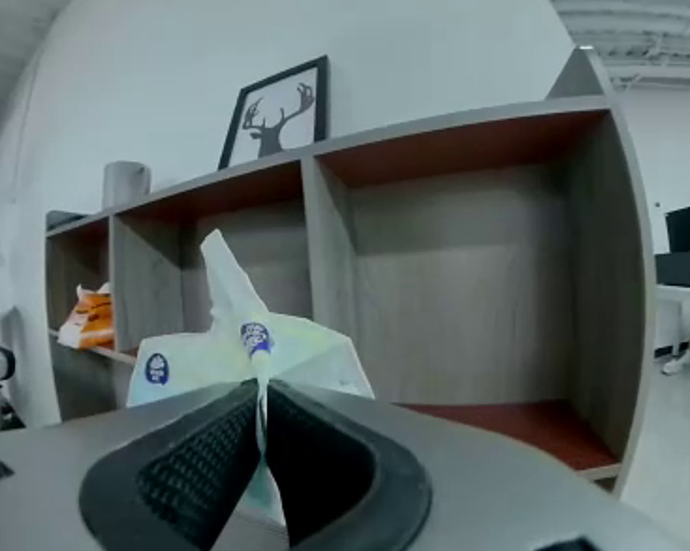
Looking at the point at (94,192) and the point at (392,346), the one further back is the point at (94,192).
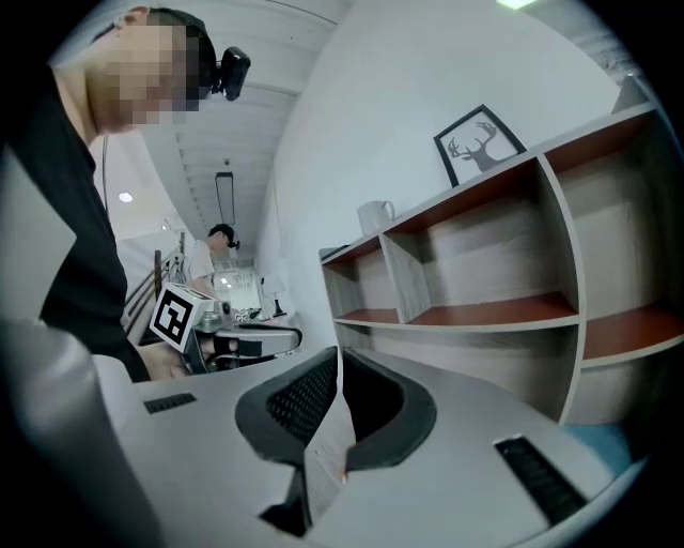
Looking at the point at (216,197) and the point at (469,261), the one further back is the point at (216,197).
